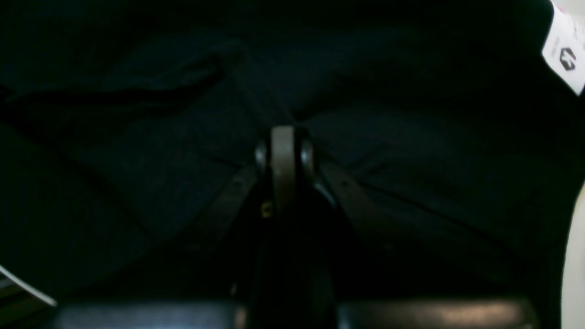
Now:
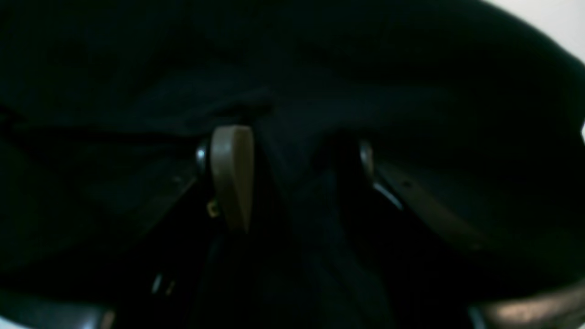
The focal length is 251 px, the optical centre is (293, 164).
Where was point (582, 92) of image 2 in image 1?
[523, 18]
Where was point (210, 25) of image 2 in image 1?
out of view
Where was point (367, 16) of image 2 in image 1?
out of view
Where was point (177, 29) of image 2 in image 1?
out of view
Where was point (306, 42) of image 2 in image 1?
out of view
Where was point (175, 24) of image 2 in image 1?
out of view
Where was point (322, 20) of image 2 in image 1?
out of view
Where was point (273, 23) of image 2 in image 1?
out of view
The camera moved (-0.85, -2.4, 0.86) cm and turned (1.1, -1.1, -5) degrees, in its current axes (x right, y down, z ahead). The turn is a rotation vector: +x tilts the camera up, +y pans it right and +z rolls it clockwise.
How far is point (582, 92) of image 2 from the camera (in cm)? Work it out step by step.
Same point in image 1: (523, 18)
Lens distortion: too large to triangulate
Depth ≈ 10.0 cm
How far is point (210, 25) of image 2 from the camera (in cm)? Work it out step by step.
Same point in image 1: out of view, so can't triangulate
Depth ≈ 10.9 cm
